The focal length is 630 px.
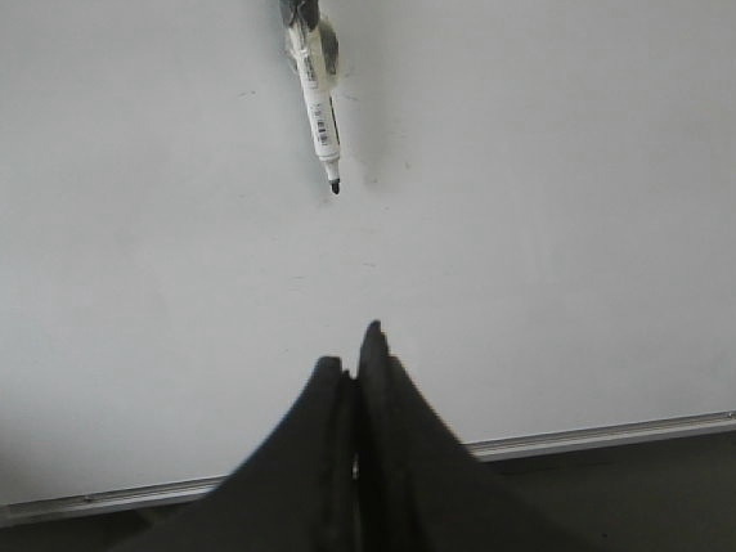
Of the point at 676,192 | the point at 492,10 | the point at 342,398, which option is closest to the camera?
the point at 342,398

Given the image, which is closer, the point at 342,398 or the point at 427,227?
the point at 342,398

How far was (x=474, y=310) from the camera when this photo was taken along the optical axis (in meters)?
0.433

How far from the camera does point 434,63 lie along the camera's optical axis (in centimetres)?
36.3

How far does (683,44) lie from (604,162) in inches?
3.11

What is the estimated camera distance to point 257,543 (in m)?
0.059

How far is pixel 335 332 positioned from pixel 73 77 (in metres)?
0.221

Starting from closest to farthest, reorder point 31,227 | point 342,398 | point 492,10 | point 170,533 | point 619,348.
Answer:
point 170,533
point 342,398
point 492,10
point 31,227
point 619,348

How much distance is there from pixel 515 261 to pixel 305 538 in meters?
0.376

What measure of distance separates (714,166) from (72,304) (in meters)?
0.418

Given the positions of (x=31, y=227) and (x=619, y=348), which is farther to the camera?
(x=619, y=348)

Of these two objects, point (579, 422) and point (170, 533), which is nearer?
point (170, 533)

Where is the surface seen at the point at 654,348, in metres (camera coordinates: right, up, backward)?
(0.204, -0.051, -0.457)

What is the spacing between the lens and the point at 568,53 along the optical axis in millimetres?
367

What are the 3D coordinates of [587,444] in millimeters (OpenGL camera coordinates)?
(166, -127, -486)

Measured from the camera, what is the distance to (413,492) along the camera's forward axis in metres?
0.070

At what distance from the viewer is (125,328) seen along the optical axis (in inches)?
16.36

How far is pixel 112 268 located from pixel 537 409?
314mm

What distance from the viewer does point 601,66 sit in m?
0.372

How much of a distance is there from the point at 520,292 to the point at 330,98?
18.5 centimetres

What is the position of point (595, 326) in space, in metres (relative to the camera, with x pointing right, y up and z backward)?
(0.159, -0.035, -0.446)

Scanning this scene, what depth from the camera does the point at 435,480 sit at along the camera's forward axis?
73 mm

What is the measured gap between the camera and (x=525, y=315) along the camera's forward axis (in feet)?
1.436
